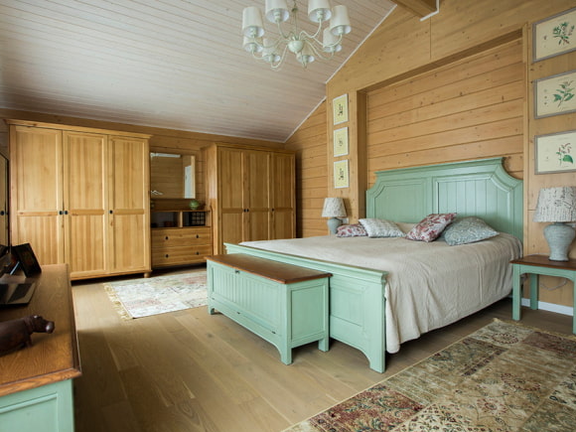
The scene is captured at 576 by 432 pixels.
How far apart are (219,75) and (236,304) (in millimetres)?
3219

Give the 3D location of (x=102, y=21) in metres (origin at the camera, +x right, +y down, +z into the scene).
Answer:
(-1.83, -1.92, 3.38)

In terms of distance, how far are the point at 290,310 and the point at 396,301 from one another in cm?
62

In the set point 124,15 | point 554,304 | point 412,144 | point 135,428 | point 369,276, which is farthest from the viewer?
point 412,144

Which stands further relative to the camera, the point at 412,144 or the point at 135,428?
the point at 412,144

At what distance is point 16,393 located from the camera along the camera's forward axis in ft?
2.70

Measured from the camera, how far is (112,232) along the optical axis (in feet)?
14.5

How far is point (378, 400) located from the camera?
1614 mm

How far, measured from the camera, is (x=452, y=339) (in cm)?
232

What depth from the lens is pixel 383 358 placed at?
1.88 metres

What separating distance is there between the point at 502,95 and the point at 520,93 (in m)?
0.17

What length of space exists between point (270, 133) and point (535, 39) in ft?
13.6

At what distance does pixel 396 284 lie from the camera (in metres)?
1.94

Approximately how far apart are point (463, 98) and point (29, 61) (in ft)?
15.2

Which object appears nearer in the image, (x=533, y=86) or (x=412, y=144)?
(x=533, y=86)

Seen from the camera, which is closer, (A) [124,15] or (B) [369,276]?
(B) [369,276]

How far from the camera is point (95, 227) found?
14.2ft

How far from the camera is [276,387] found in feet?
5.85

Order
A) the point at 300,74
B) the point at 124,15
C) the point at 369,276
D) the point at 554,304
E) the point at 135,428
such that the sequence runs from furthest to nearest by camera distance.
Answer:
the point at 300,74 > the point at 124,15 > the point at 554,304 > the point at 369,276 > the point at 135,428

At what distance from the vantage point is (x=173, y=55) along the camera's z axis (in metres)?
4.00

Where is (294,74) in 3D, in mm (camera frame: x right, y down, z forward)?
(98, -2008, 4788)

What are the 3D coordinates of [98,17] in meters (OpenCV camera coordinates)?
(-1.84, -1.94, 3.33)

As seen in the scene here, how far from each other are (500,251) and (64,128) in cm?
484
